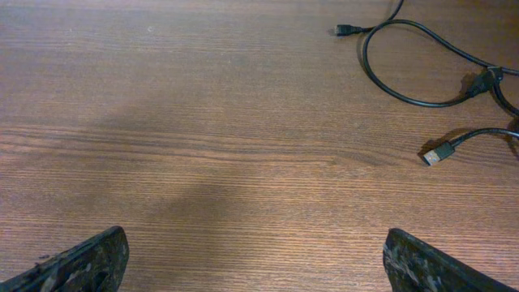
How far is the plug at (x=443, y=150) from my fingertips (m)? Digits only.
0.263
